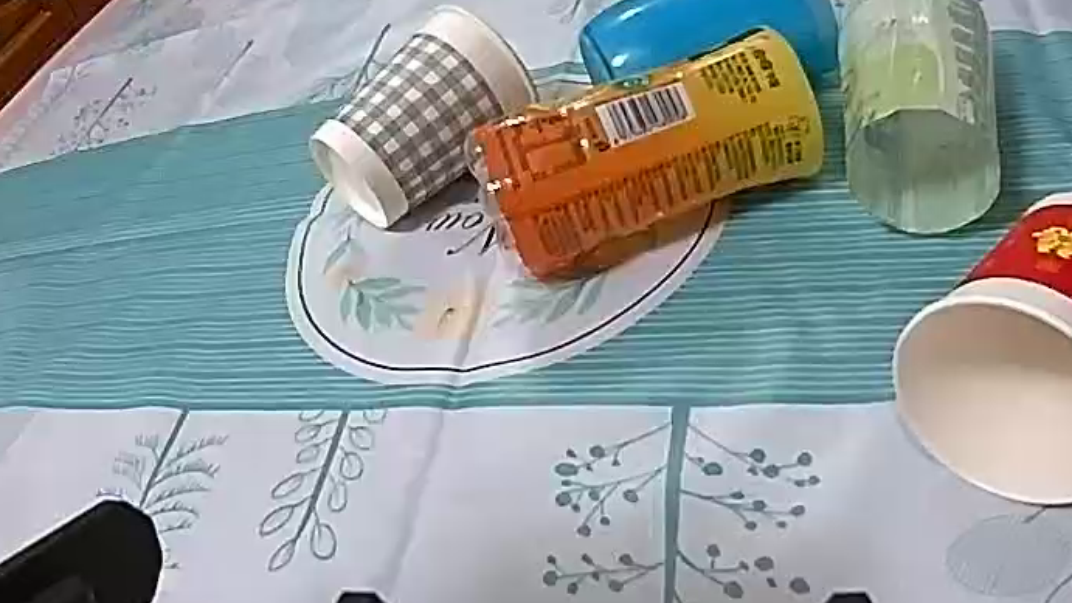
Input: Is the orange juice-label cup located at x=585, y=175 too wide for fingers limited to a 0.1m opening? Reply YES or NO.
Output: NO
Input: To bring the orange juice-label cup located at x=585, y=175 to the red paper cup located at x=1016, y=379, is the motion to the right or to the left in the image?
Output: Right
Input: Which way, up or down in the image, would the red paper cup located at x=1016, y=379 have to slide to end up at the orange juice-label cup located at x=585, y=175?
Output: Up
